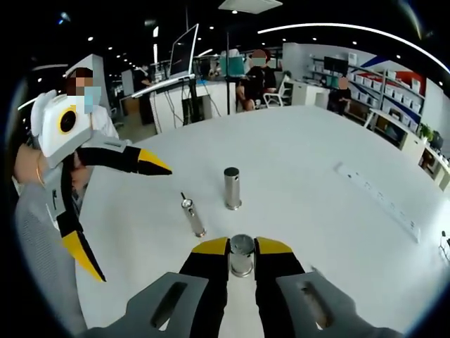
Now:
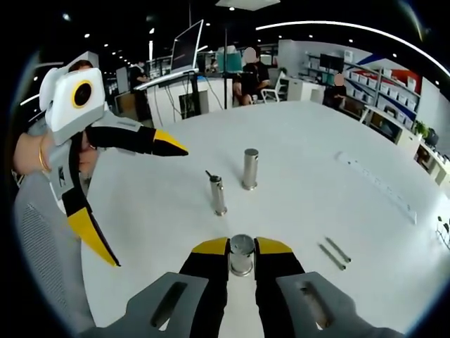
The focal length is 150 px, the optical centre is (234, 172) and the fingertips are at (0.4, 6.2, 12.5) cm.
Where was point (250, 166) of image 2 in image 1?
[231, 187]
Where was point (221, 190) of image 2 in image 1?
[193, 215]
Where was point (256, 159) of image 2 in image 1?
[236, 180]
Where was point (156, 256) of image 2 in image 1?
[144, 270]
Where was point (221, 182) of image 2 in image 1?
[193, 207]
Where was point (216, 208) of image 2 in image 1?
[195, 230]
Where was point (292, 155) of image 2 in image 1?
[285, 169]
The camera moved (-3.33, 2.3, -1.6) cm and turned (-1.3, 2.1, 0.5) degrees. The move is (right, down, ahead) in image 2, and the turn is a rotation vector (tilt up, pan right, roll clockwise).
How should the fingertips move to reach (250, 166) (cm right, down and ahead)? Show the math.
Match in image 1: (231, 187)
Lens distortion: small
Without the rotation = (231, 187) rotated by (1.3, -2.1, -0.5) degrees = (226, 184)
Shift in x = 226 - 250 = -24 px
Pixels from centre = 226 - 234 = -8 px
Depth = (focal length × move right - pixels from centre × move ahead) / shift = (150 × (-3.33) - (-8) × (-1.6)) / (-24) = (-499.5 - 12.8) / (-24) = -512.3 / (-24) = 21.3 cm
Right of the camera = (x - centre x) × depth / focal length = (250 - 234) × 21.3 / 150 = 2.3 cm
Down from the camera = (y - centre y) × depth / focal length = (166 - 172) × 21.3 / 150 = -0.9 cm
Offset = (right, down, depth) - fingertips = (2.3, -0.9, 21.3) - (0.4, 6.2, 12.5) = (1.9, -7.1, 8.8) cm
Would closing now pinch that exact spot? no
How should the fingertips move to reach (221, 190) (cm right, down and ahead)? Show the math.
Match in image 1: (193, 215)
Lens distortion: small
Without the rotation = (193, 215) rotated by (1.3, -2.1, -0.5) degrees = (188, 212)
Shift in x = 188 - 221 = -33 px
Pixels from centre = 188 - 234 = -46 px
Depth = (focal length × move right - pixels from centre × move ahead) / shift = (150 × (-3.33) - (-46) × (-1.6)) / (-33) = (-499.5 - 73.6) / (-33) = -573.1 / (-33) = 17.4 cm
Right of the camera = (x - centre x) × depth / focal length = (221 - 234) × 17.4 / 150 = -1.5 cm
Down from the camera = (y - centre y) × depth / focal length = (190 - 172) × 17.4 / 150 = 2.1 cm
Offset = (right, down, depth) - fingertips = (-1.5, 2.1, 17.4) - (0.4, 6.2, 12.5) = (-1.9, -4.1, 4.9) cm
Would closing now pinch that exact spot? no
